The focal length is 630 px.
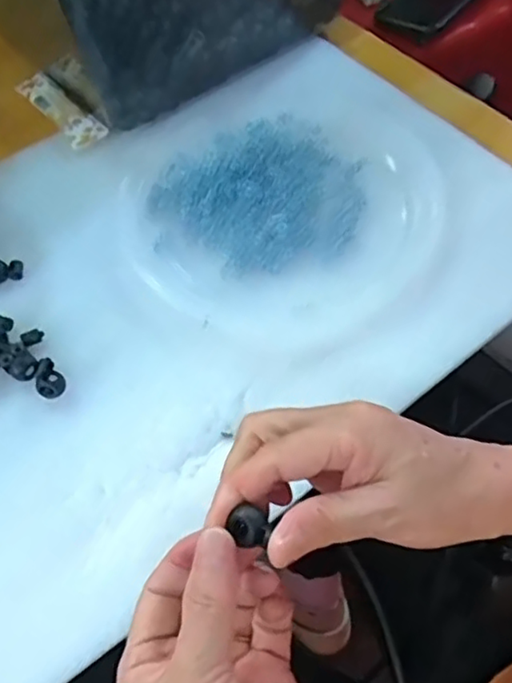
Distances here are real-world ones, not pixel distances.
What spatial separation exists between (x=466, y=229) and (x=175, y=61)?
0.295 m

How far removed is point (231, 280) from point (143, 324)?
7.1cm

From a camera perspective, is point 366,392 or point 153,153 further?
point 153,153

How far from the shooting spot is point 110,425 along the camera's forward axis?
41.4 centimetres

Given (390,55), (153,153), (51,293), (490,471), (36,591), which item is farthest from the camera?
(390,55)

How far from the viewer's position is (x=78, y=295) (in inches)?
18.39

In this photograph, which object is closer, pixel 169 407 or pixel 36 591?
pixel 36 591

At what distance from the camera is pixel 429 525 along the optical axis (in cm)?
27.6

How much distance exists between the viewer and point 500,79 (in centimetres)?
78.2

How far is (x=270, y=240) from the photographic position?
18.76 inches

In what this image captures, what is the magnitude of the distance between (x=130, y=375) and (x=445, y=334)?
22.3 centimetres

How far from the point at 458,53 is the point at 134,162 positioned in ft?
1.495

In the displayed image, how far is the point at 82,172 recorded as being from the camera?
52.8cm

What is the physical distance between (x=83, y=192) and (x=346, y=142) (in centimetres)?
22.2

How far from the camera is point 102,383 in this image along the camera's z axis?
16.97 inches

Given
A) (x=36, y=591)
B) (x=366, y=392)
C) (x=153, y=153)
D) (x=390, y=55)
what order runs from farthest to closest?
(x=390, y=55), (x=153, y=153), (x=366, y=392), (x=36, y=591)

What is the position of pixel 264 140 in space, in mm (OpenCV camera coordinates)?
(7, -169, 529)

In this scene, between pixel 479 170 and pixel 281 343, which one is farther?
pixel 479 170

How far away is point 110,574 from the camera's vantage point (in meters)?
0.365

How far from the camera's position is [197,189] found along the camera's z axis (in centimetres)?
50.6

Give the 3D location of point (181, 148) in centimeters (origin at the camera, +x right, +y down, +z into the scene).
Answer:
(-6.4, -16.5, 54.1)

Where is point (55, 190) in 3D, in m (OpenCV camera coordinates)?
(-0.162, -0.122, 0.515)
